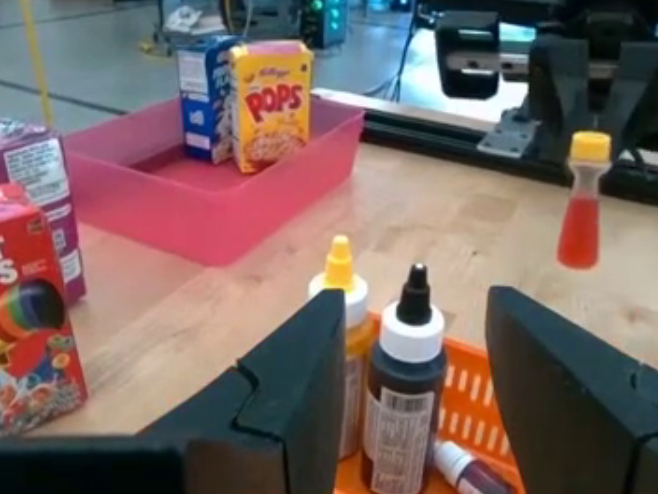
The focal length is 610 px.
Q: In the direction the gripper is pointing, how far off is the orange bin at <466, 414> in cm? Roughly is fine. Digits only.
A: 16
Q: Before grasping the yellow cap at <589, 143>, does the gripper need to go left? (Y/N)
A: N
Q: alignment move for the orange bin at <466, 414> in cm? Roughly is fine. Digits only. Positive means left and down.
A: [-5, +15]
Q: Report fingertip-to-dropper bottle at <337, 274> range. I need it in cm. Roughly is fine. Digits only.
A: 16
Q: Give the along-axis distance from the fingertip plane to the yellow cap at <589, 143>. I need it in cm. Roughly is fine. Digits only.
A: 17
